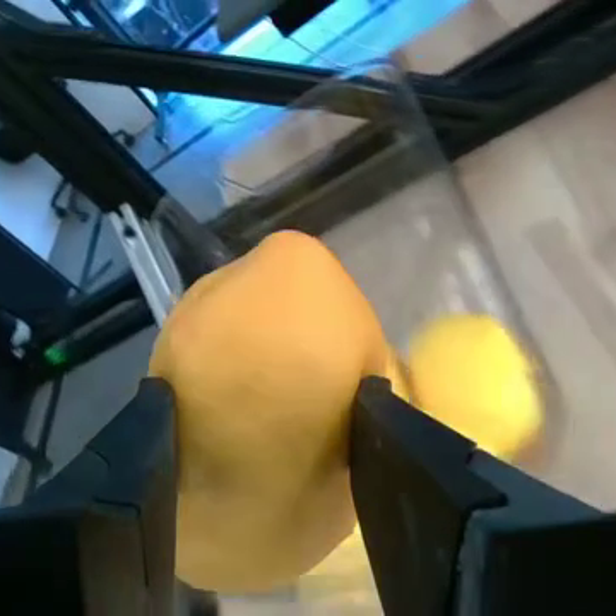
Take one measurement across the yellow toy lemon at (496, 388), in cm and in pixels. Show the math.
Real span ~ 6.3 cm
Endpoints: (414, 335), (542, 418)
Span in the image = sqrt((542 - 414)**2 + (418 - 335)**2) = 153 px
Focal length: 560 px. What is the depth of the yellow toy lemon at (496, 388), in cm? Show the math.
Distance from the camera = focal length * real span / span in the image = 560 * 6.3 / 153 = 23.1 cm
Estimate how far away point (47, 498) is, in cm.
6.2
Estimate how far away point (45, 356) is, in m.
0.56
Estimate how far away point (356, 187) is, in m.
0.41
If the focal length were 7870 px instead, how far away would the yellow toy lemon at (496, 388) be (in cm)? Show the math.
Distance from the camera = focal length * real span / span in the image = 7870 * 6.3 / 153 = 324.1 cm
